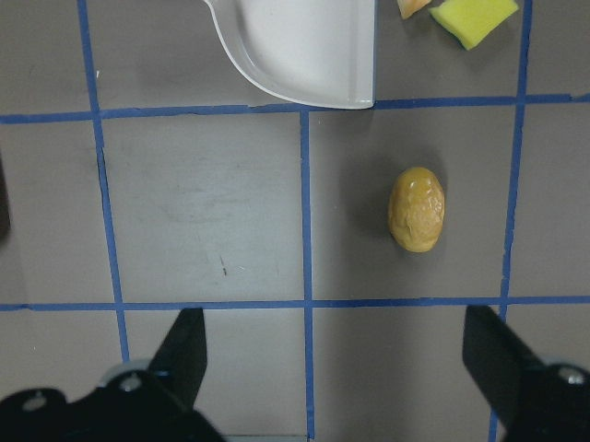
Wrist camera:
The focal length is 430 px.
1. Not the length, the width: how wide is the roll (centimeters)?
5.8 cm
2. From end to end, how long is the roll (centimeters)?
9.2 cm
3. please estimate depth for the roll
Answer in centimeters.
43.6 cm
